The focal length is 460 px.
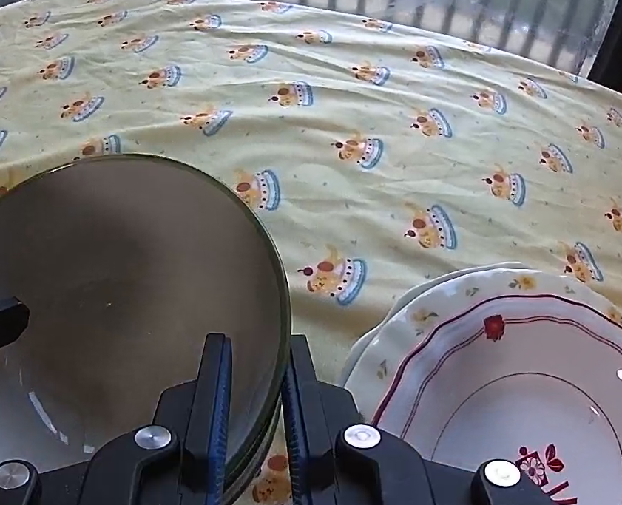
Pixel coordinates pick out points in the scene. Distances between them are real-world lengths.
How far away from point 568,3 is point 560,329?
0.56m

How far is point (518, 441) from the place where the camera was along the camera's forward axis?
6.99 inches

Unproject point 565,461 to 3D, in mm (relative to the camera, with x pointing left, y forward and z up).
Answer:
(-120, 171, -96)

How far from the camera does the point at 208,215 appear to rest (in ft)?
0.45

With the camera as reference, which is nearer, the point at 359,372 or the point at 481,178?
the point at 359,372

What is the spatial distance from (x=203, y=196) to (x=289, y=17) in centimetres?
36.9

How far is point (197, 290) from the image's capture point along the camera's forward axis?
139 mm

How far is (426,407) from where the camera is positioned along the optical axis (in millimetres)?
168

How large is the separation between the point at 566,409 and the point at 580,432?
0.01m

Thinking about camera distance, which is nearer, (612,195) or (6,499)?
(6,499)

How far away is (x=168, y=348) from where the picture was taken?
140 millimetres

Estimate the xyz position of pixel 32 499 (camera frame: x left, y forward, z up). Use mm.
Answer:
(45, 57, -42)

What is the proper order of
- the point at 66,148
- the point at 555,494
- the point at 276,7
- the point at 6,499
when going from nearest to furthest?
1. the point at 6,499
2. the point at 555,494
3. the point at 66,148
4. the point at 276,7

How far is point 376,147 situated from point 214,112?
121 mm

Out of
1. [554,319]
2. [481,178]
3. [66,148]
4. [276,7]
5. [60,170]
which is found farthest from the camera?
[276,7]

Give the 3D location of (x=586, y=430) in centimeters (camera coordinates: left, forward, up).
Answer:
(-13.5, 17.9, -8.5)

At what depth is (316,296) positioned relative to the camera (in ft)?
0.78

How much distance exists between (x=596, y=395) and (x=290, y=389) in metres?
0.18

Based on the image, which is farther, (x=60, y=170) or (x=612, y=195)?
(x=612, y=195)

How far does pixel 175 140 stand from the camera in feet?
0.98

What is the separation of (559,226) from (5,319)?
326 mm

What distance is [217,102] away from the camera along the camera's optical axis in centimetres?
33.0

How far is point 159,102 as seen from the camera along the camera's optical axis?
324 millimetres
